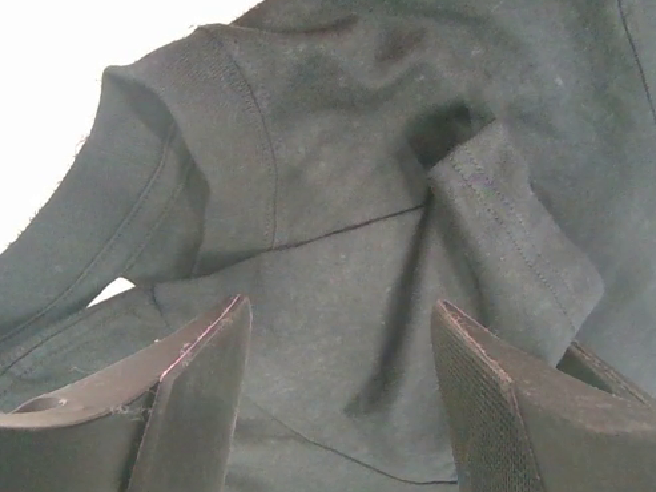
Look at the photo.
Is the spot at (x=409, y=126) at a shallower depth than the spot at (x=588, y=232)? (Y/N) Y
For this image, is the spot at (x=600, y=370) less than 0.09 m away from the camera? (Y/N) N
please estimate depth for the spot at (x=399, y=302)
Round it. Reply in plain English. Roughly 0.22 m from the viewpoint.
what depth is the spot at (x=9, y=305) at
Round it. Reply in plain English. I'd say 0.18 m.
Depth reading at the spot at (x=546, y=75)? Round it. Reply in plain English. Approximately 0.20 m.
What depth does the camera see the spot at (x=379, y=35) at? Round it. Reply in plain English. Approximately 0.17 m.
